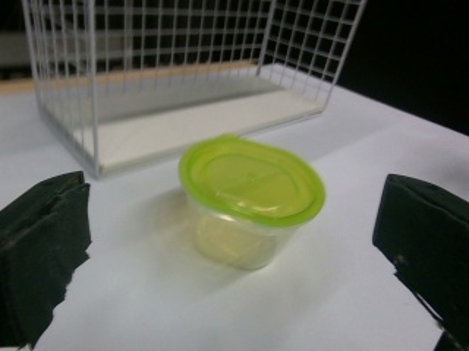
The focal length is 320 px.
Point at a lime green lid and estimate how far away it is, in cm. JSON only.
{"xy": [251, 199], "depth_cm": 20.2}
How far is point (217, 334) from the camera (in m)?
0.19
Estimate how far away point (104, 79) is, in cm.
49.8
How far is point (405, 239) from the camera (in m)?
0.08
